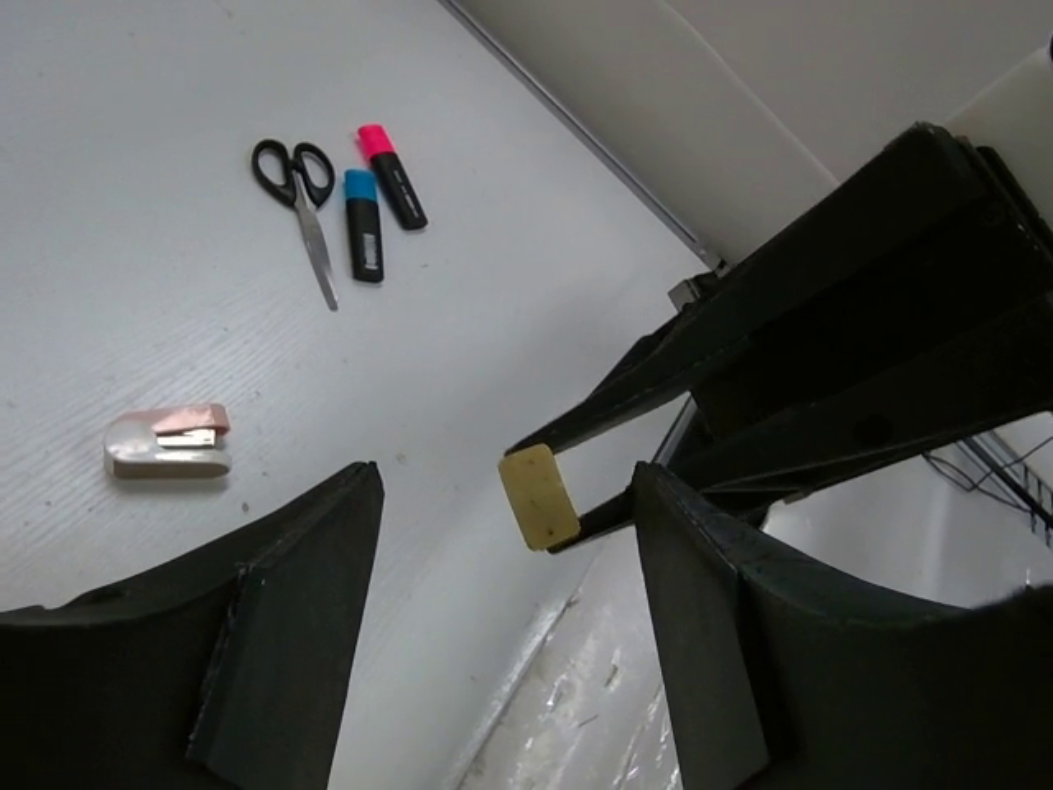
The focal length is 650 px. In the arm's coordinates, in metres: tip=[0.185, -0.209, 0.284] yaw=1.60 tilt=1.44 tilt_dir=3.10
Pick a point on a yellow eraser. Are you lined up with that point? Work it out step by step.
Yellow eraser: pixel (532, 478)
Where the gripper would land, going straight down: (505, 474)
Offset right in the image ≈ 0.003 m
Offset up in the image ≈ -0.002 m
Image right, in the arm's axes = (cos(yaw), sin(yaw)) = (cos(1.60), sin(1.60)) = (-0.029, 1.000)
Image up, in the arm's axes = (-sin(yaw), cos(yaw)) = (-1.000, -0.029)
Move = offset right × image right + offset up × image up = 0.003 × (-0.029, 1.000) + (-0.002) × (-1.000, -0.029) = (0.002, 0.003) m
New position = tip + move = (0.185, -0.209) + (0.002, 0.003) = (0.187, -0.206) m
Distance to move = √(0.002² + 0.003²) = 0.004 m
Lined up (within 0.02 m)? 0.004 < 0.02, so yes
